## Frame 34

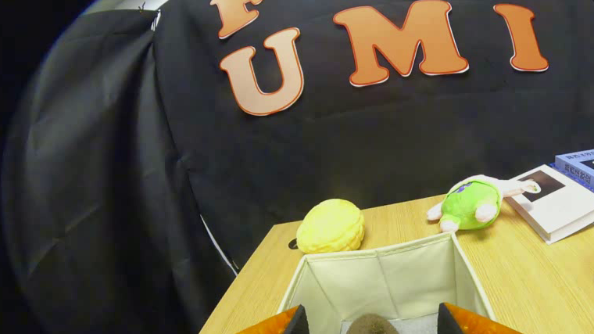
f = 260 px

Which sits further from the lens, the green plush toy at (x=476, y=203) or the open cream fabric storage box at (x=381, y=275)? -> The green plush toy
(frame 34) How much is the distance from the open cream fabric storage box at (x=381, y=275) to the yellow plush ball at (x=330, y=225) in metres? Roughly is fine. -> Approx. 0.23 metres
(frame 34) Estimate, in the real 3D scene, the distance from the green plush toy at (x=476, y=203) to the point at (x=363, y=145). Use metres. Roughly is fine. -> Approx. 0.41 metres
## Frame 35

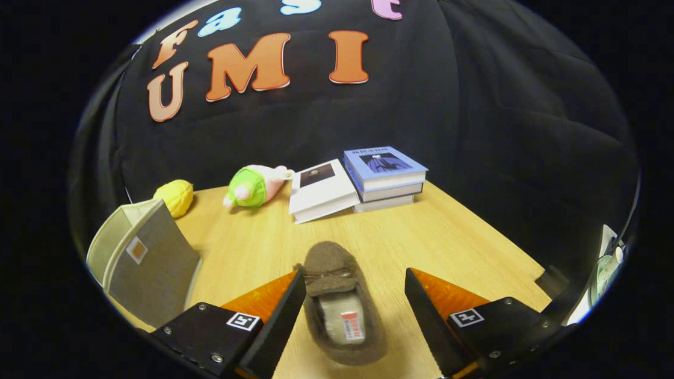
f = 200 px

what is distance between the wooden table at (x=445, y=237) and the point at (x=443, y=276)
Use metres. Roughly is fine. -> Approx. 0.10 metres
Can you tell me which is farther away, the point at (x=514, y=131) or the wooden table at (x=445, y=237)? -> The point at (x=514, y=131)
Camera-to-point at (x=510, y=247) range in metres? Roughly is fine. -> Approx. 0.24 metres
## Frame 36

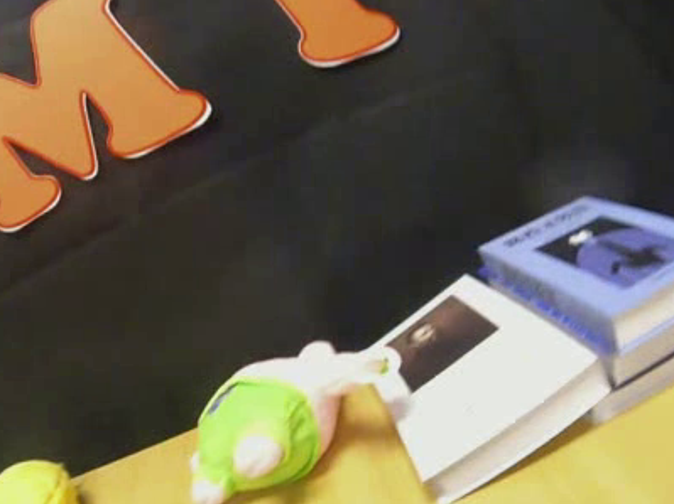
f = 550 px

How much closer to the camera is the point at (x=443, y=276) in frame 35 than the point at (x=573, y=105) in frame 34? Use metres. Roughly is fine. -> 0.21 metres
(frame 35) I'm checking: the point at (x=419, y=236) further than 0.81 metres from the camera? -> Nope
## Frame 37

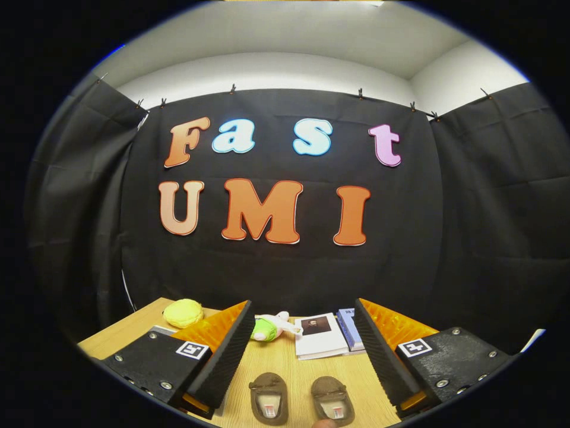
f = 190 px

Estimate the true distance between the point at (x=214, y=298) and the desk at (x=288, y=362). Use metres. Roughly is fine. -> Approx. 0.54 metres
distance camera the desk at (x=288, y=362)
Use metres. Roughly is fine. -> Approx. 0.41 metres
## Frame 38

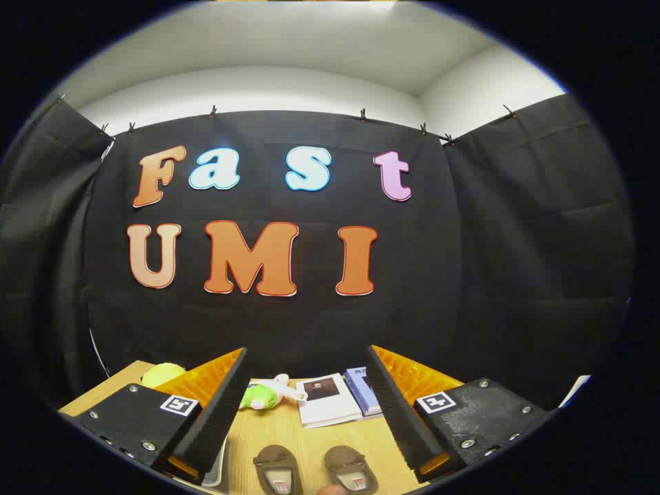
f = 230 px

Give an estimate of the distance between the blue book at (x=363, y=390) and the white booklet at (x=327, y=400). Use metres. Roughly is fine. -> Approx. 0.11 metres
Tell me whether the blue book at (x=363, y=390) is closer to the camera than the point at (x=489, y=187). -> Yep
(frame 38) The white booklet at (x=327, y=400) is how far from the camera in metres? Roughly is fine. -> Approx. 0.49 metres
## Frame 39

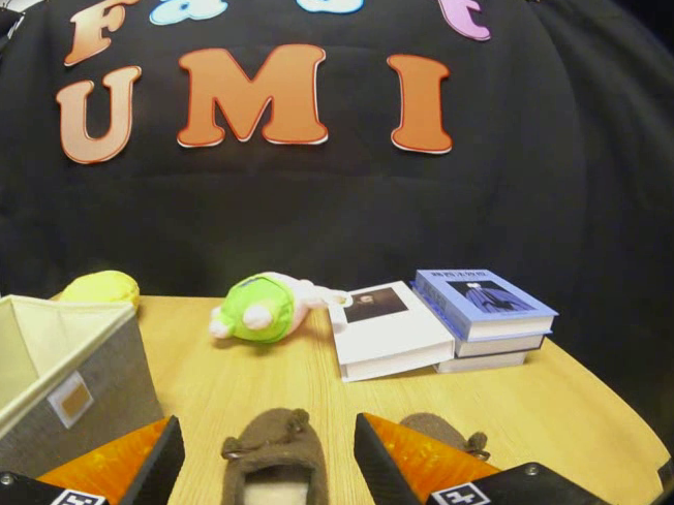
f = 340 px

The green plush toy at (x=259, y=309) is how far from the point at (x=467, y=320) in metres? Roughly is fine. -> Approx. 0.28 metres
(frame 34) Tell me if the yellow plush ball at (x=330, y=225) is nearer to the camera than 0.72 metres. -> Yep
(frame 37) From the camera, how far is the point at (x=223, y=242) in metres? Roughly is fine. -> Approx. 0.85 metres
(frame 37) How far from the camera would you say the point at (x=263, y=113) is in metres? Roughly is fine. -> Approx. 0.91 metres
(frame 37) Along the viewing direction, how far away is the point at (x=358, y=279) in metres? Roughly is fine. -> Approx. 0.81 metres
